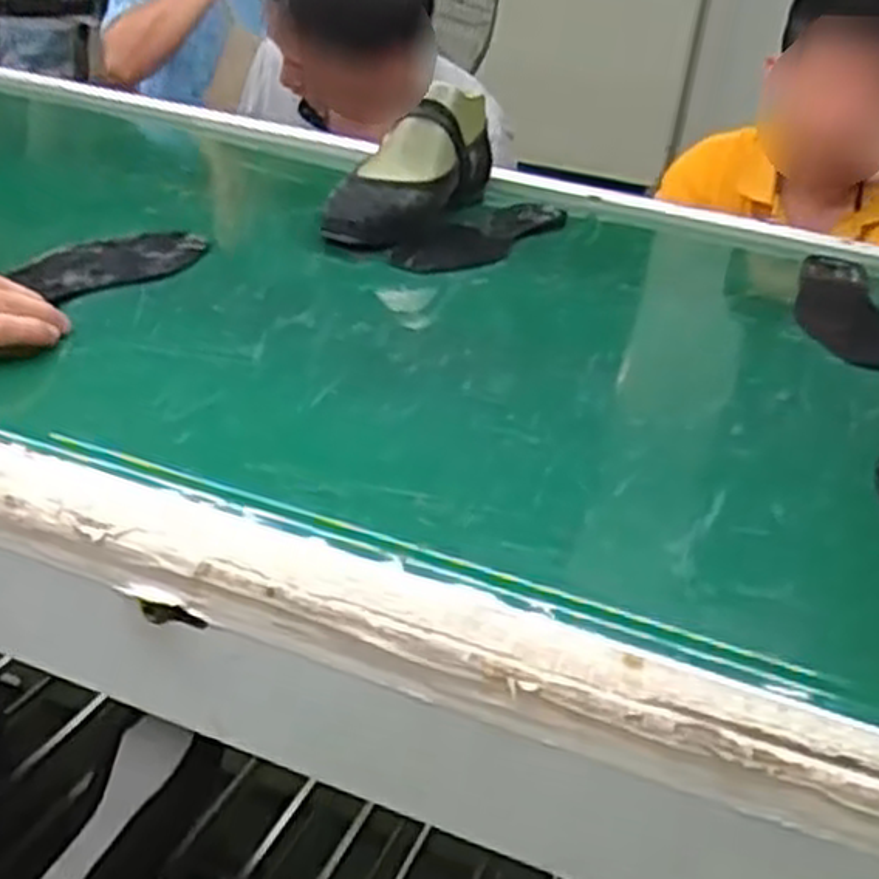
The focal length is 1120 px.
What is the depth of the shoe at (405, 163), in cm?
94.4
